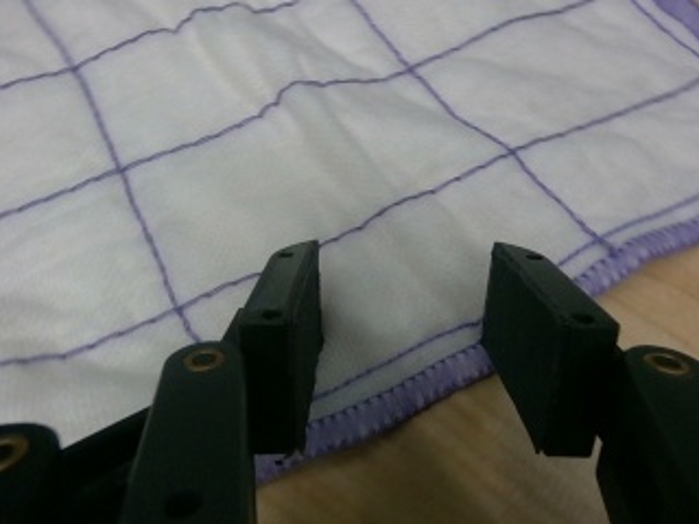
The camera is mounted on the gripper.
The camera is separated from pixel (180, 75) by 14.7cm.
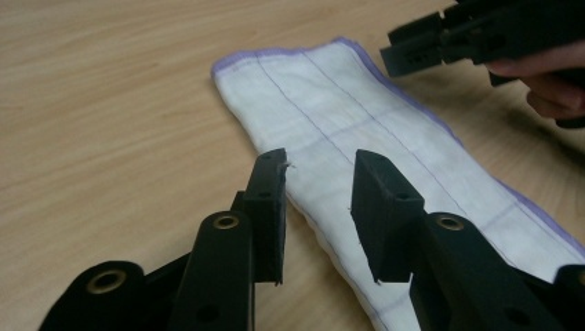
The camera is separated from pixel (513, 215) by 18.2cm.
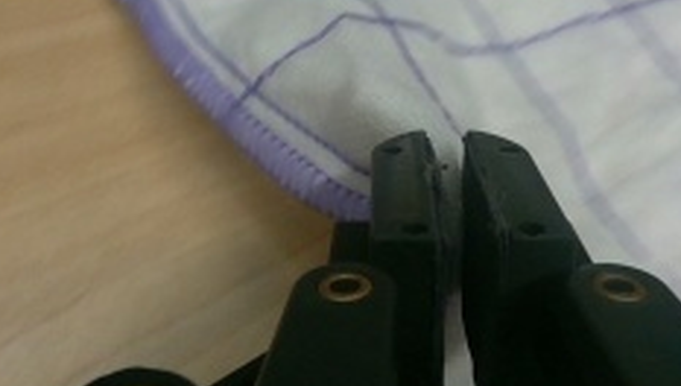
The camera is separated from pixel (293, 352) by 6.3cm.
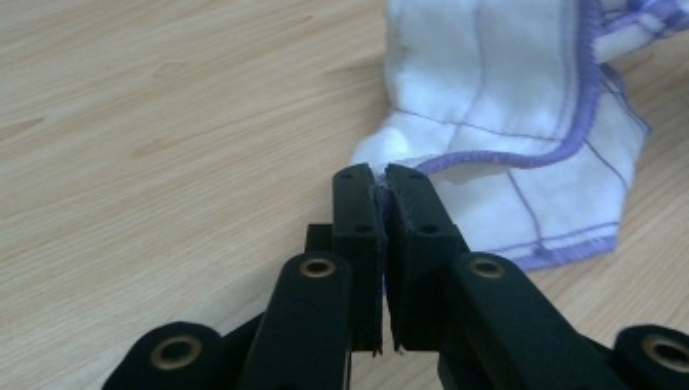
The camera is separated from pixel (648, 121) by 23.4cm.
